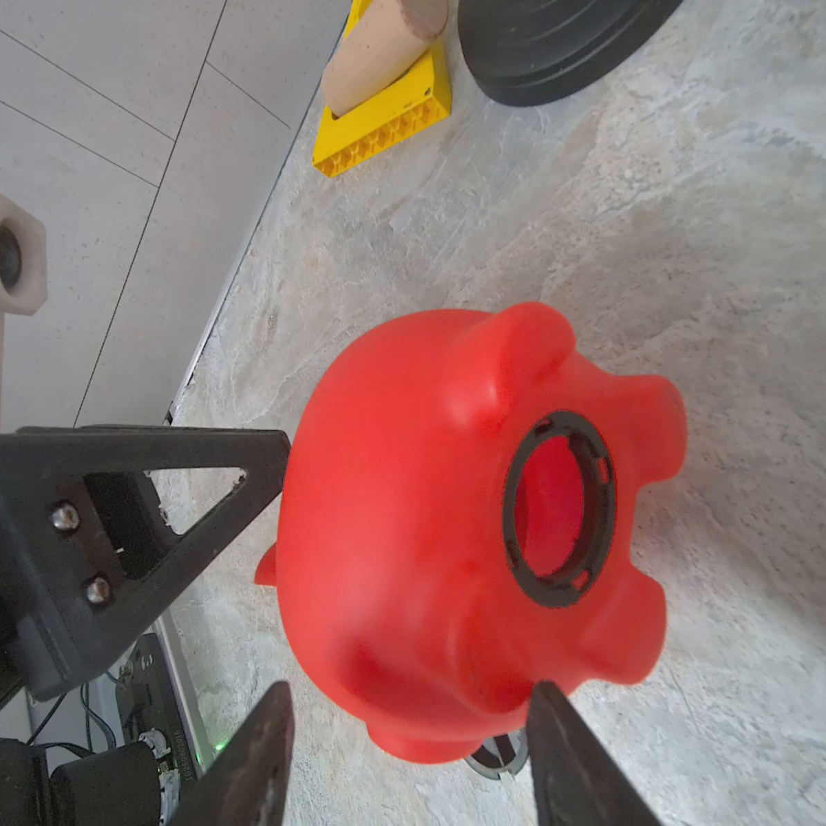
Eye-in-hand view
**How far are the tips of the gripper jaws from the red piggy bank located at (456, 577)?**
about 2.9cm

